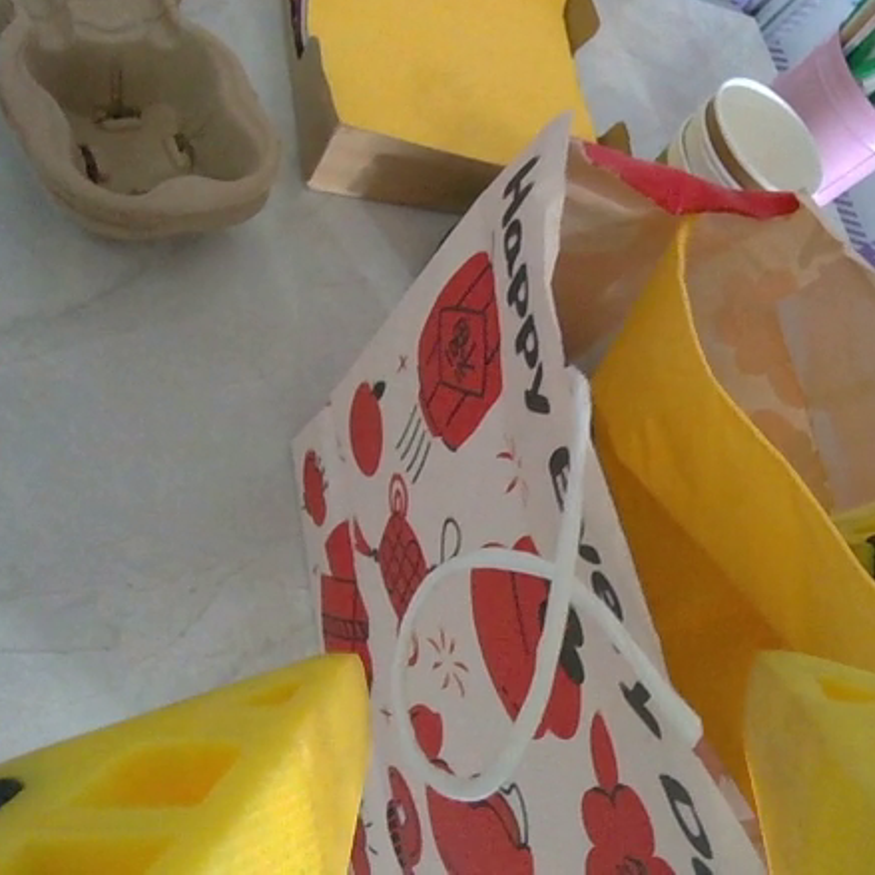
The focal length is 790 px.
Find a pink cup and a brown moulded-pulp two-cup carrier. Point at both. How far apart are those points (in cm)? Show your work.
Pink cup: at (860, 142), depth ≈ 55.9 cm
Brown moulded-pulp two-cup carrier: at (132, 108), depth ≈ 38.2 cm
Difference across the image ≈ 43.1 cm
Depth difference = 55.9 − 38.2 = 17.7 cm
Distance = √(difference across the image² + depth difference²) = √(43.1² + 17.7²) = 46.6 cm
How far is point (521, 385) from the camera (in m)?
0.194
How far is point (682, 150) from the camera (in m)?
0.475
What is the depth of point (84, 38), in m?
0.344
